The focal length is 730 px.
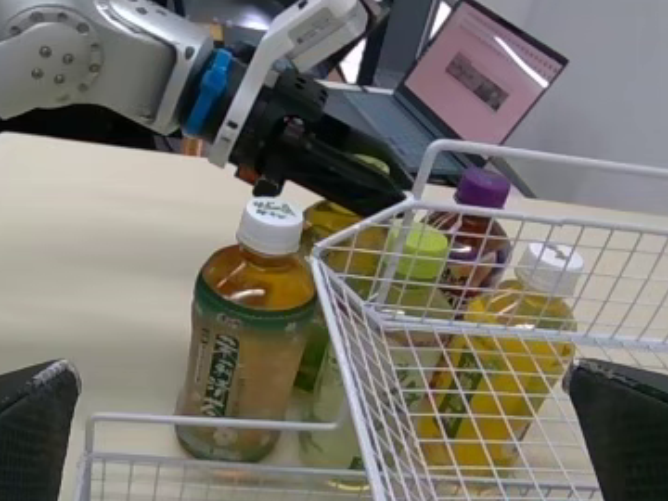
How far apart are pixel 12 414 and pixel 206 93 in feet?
1.01

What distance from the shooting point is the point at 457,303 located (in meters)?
0.39

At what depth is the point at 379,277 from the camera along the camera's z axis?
0.29 m

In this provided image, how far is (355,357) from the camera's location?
0.23 m

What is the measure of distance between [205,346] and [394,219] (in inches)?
5.13

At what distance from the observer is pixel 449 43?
1240 millimetres

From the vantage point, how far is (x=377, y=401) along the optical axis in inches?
8.72

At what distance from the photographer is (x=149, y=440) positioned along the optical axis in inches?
15.33

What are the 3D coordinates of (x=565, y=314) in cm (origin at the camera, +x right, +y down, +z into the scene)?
(11.3, 3.2, 36.7)

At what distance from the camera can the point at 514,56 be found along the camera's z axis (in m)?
1.13

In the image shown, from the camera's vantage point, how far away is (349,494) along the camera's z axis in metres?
0.39

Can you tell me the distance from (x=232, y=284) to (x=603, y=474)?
0.26 m

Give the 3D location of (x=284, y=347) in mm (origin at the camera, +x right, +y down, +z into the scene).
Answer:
(-24, 47, 348)

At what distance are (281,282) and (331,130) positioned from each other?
0.10m

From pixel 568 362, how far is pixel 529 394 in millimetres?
25

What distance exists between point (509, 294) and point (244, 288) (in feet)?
0.43

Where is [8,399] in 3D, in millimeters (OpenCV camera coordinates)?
(-35, 16, 74)

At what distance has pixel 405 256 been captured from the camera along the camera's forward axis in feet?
0.93
